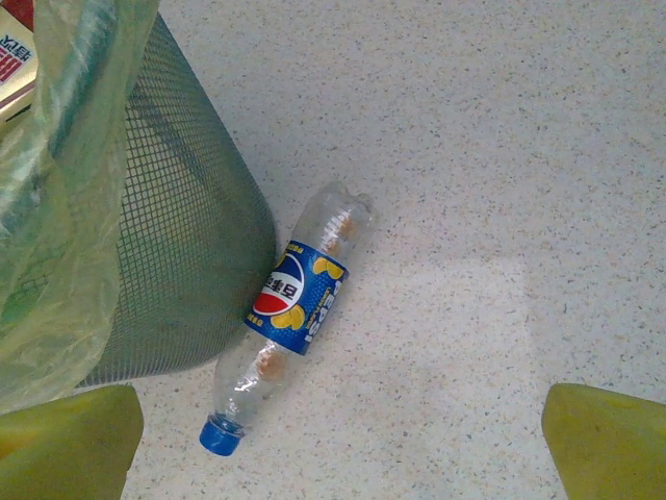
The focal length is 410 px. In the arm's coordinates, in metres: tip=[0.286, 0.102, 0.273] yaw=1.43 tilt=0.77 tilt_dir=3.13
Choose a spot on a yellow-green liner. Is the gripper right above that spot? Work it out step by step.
Yellow-green liner: pixel (52, 208)
Spot straight below the gripper: (380, 388)
Error right in the image ≈ -0.077 m
Error up in the image ≈ 0.051 m
Image right, in the arm's axes = (cos(yaw), sin(yaw)) = (cos(1.43), sin(1.43)) = (0.140, 0.990)
Image up, in the arm's axes = (-sin(yaw), cos(yaw)) = (-0.990, 0.140)
Move = error right × image right + error up × image up = -0.077 × (0.140, 0.990) + 0.051 × (-0.990, 0.140) = (-0.061, -0.069) m
Goal = tip + move = (0.286, 0.102) + (-0.061, -0.069) = (0.225, 0.033) m
Distance to move = √((-0.061)² + (-0.069)²) = 0.092 m
Lined up (within 0.02 m)? 0.092 ≥ 0.02, so no
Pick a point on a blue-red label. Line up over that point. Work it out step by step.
Blue-red label: pixel (303, 297)
Spot straight below the gripper: (380, 388)
Error right in the image ≈ -0.053 m
Error up in the image ≈ 0.068 m
Image right, in the arm's axes = (cos(yaw), sin(yaw)) = (cos(1.43), sin(1.43)) = (0.140, 0.990)
Image up, in the arm's axes = (-sin(yaw), cos(yaw)) = (-0.990, 0.140)
Move = error right × image right + error up × image up = -0.053 × (0.140, 0.990) + 0.068 × (-0.990, 0.140) = (-0.075, -0.043) m
Goal = tip + move = (0.286, 0.102) + (-0.075, -0.043) = (0.211, 0.059) m
Distance to move = √((-0.075)² + (-0.043)²) = 0.086 m
Lined up before the move (within 0.02 m)? 0.086 ≥ 0.02, so no
